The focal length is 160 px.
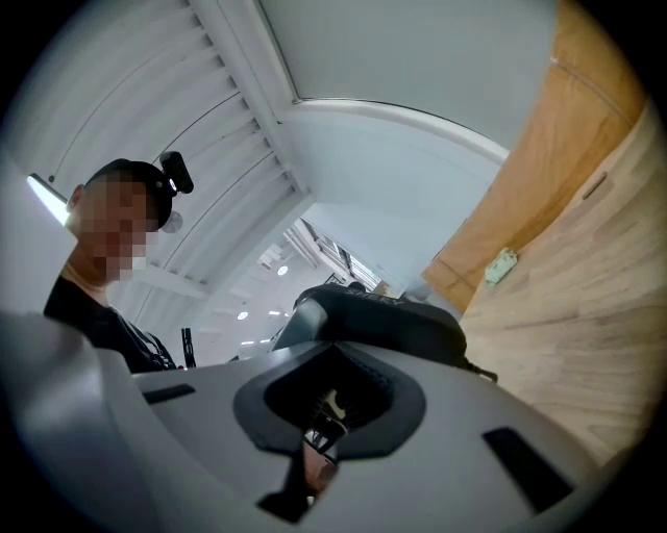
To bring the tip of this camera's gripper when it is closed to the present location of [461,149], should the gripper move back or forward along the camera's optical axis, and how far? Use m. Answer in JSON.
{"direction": "forward", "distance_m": 0.343}

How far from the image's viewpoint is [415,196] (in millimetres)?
873

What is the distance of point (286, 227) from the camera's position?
2.053 m

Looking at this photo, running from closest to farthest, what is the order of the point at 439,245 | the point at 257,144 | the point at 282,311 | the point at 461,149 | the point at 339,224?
the point at 461,149
the point at 439,245
the point at 257,144
the point at 339,224
the point at 282,311

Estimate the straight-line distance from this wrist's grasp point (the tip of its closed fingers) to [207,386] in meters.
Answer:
0.077

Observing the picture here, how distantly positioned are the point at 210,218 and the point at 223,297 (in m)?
1.061

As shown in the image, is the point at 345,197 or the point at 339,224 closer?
the point at 345,197

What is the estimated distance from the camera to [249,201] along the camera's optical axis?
1684 mm

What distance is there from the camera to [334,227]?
2496mm

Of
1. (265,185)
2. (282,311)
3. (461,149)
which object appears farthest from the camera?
(282,311)

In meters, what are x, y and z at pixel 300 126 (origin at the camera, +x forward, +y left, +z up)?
(1.049, 0.267, 1.122)

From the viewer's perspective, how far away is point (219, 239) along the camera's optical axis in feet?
5.424

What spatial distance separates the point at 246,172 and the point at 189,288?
1539 mm

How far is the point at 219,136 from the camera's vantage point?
1021 mm

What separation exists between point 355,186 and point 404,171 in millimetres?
539

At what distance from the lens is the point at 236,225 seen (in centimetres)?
172.5

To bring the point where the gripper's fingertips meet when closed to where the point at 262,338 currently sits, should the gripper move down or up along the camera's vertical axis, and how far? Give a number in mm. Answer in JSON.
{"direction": "down", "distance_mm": 2460}

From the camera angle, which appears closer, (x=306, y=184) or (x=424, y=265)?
(x=424, y=265)

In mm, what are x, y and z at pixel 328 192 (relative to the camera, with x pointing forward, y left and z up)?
(1683, 46, 784)

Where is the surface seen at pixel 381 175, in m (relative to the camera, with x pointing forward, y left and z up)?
(0.946, -0.328, 0.576)

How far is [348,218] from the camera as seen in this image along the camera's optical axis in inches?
72.67

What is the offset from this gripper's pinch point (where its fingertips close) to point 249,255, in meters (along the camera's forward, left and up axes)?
(1.739, 1.047, 0.125)

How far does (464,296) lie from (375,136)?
4.330 ft

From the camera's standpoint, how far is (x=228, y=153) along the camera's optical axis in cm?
118.5

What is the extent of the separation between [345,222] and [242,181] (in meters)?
1.332

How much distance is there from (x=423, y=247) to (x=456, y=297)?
1.759 ft
